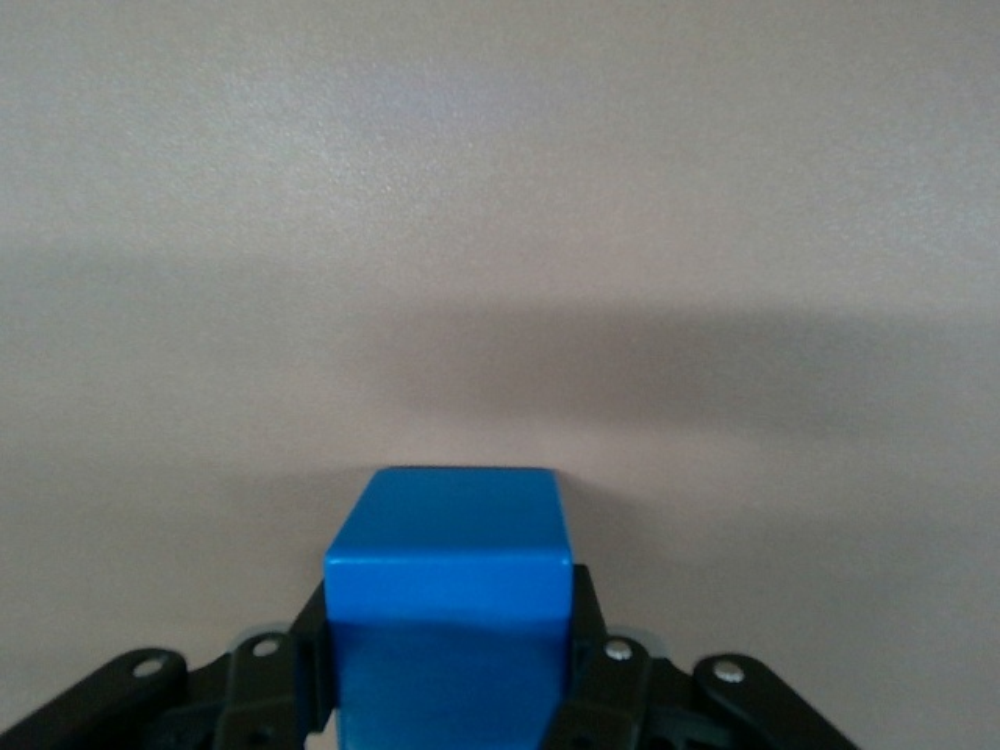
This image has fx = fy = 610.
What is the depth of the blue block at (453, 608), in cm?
12.5
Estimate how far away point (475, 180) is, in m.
0.148
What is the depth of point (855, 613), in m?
0.169
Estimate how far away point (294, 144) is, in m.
0.148
